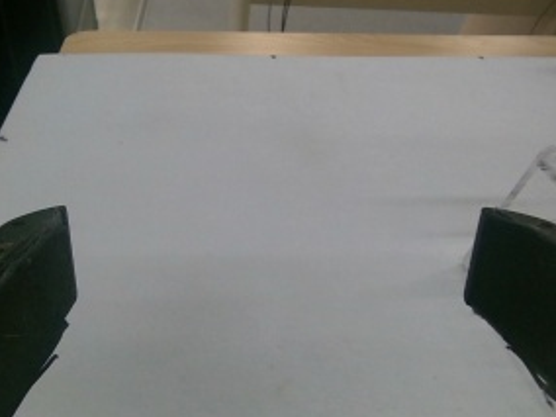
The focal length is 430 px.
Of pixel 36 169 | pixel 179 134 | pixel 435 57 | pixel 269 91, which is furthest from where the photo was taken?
pixel 435 57

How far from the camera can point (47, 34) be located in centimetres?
118.4

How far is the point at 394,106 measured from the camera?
342 mm

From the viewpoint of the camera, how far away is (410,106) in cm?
34.4

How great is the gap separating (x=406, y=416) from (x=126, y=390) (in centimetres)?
10.8

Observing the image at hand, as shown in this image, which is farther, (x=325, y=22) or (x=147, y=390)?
(x=325, y=22)

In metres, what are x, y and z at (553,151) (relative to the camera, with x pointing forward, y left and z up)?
(0.184, -0.109, 0.022)

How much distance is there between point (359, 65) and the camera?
0.388 m

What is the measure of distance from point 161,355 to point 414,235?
148mm

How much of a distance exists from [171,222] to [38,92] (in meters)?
0.167

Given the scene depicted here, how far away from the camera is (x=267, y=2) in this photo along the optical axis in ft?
4.852

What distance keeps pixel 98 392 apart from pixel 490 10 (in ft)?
5.989

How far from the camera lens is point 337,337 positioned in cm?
18.9

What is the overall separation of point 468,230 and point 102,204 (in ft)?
0.669

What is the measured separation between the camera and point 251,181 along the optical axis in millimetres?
256

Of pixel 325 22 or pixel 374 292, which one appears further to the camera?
pixel 325 22

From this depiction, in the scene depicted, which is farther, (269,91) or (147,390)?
(269,91)

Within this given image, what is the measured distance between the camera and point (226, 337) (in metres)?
0.180

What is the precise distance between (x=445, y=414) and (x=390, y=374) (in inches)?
0.92

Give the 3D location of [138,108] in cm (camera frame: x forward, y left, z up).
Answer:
(29.6, 10.1, 7.2)

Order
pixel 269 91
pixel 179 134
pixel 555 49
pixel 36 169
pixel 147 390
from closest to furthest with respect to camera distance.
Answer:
pixel 147 390 < pixel 36 169 < pixel 179 134 < pixel 269 91 < pixel 555 49

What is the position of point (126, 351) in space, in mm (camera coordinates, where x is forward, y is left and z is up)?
(167, 62, -59)

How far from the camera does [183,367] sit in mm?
167
